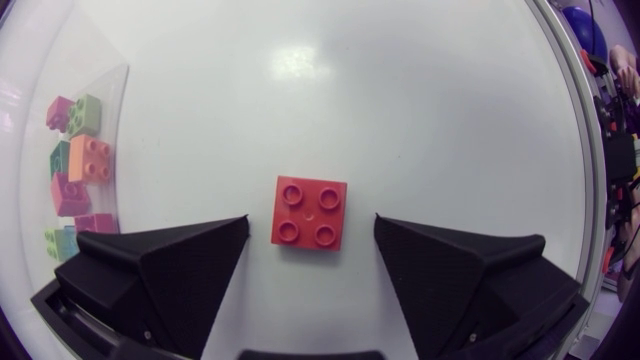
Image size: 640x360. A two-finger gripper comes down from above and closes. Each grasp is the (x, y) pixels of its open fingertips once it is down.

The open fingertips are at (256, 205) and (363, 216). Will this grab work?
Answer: Yes

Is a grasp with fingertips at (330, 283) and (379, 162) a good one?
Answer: No

